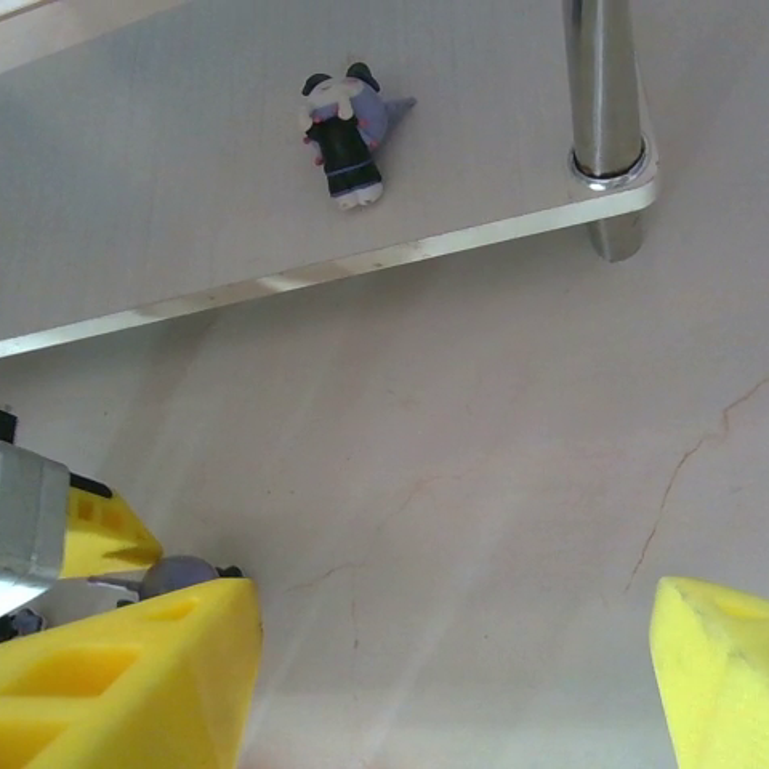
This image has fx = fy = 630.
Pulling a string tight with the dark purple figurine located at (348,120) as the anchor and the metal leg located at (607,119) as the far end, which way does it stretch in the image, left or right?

right

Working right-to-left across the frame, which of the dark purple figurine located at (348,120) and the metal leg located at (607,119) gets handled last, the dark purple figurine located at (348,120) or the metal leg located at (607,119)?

the dark purple figurine

